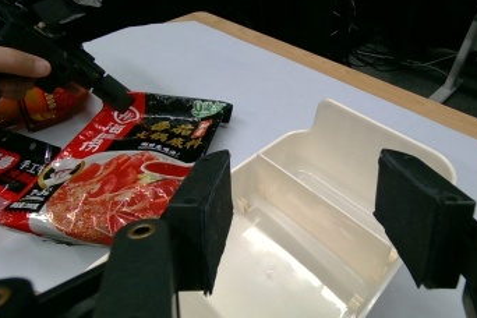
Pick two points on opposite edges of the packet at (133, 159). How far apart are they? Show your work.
Physical size ≈ 19.7 cm
Edge pixels: (54, 239), (194, 99)
Size in pixels = sqrt((194 - 54)^2 + (239 - 99)^2) = 198 px
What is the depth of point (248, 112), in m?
0.40
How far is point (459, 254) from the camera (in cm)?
7.0
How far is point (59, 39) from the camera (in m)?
0.31
